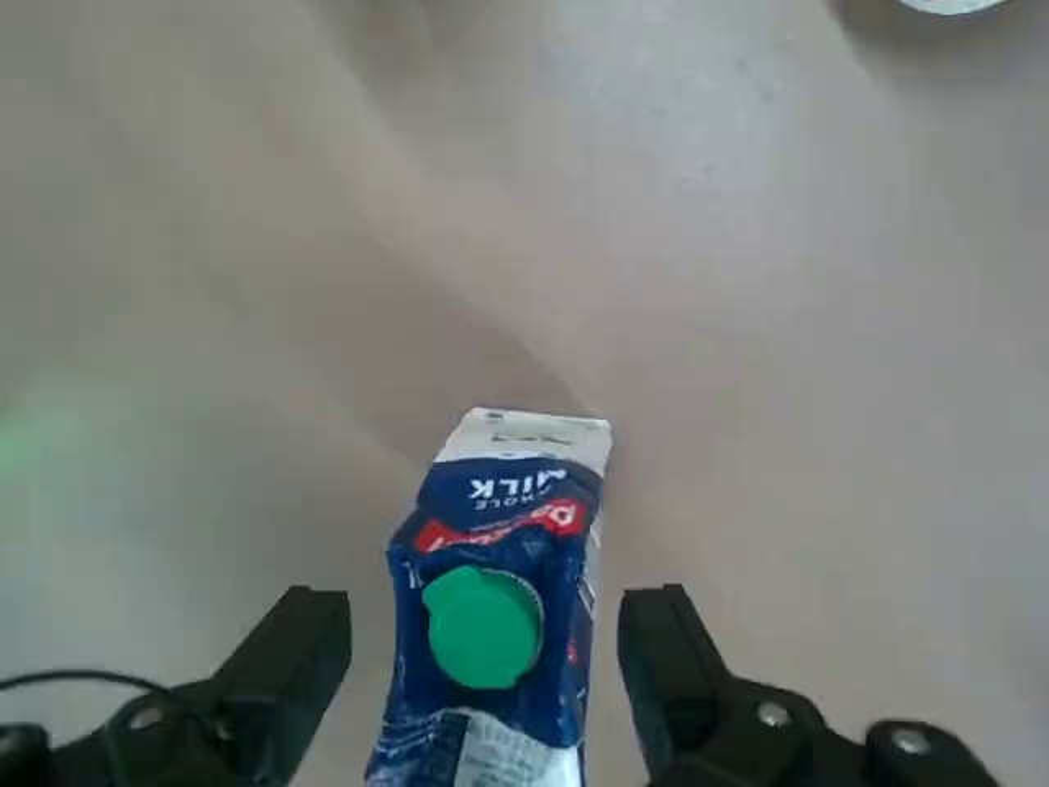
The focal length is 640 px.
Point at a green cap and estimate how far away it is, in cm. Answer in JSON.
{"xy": [485, 615], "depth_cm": 17.7}
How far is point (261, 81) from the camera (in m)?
0.33
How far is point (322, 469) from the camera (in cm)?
38.1
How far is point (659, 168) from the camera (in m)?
0.32
